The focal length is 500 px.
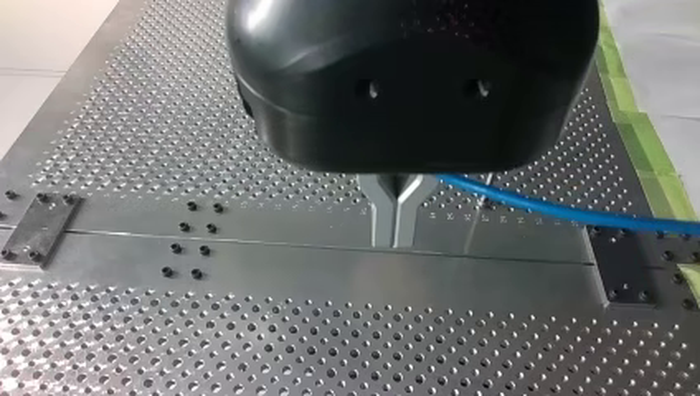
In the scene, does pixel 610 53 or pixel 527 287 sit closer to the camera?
pixel 527 287

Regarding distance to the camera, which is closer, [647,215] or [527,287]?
[527,287]

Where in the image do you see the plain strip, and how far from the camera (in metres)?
[331,264], 0.530 metres

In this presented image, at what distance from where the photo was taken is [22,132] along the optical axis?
65.3 centimetres

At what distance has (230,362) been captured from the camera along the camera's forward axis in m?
0.458

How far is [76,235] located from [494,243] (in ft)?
1.498

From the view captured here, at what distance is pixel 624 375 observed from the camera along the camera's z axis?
1.501ft

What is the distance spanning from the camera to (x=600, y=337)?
48.2cm

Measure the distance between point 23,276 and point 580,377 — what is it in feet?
1.810

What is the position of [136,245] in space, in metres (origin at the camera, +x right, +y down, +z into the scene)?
(-0.236, 0.034, 0.542)

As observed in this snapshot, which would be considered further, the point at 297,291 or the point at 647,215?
the point at 647,215

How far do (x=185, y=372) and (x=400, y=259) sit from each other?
0.236 metres

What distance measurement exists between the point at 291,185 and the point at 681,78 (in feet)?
2.046

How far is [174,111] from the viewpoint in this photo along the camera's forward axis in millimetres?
689

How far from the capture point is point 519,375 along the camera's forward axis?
0.460 metres

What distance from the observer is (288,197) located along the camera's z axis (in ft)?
1.941

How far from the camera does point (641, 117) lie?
2.283 feet

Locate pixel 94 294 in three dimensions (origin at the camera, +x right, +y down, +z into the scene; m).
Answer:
(-0.260, 0.081, 0.502)
